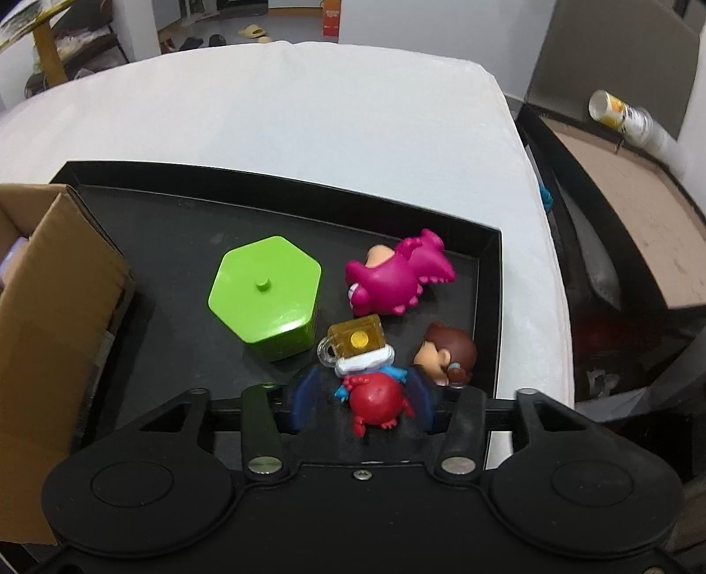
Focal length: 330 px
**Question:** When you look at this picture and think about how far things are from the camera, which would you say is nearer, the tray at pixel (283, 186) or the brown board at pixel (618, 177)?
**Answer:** the tray

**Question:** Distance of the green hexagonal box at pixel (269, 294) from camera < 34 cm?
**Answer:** yes

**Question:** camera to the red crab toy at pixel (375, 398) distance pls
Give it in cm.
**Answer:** 15.6 cm

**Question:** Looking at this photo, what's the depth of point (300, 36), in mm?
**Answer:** 1575 mm

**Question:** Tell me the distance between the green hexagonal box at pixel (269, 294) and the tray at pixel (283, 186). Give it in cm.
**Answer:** 9.6 cm

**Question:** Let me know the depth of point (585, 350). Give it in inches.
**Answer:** 16.9 in

